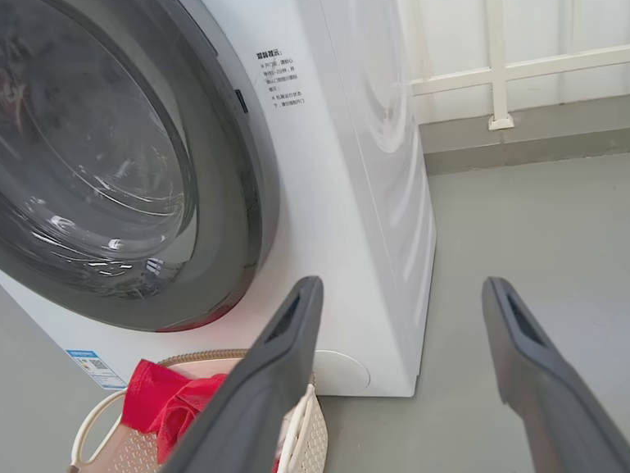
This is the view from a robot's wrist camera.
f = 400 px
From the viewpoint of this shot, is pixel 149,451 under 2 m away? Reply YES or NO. YES.
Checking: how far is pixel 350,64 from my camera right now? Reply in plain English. 0.435 m or so.
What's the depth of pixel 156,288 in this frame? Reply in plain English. 0.528 m.
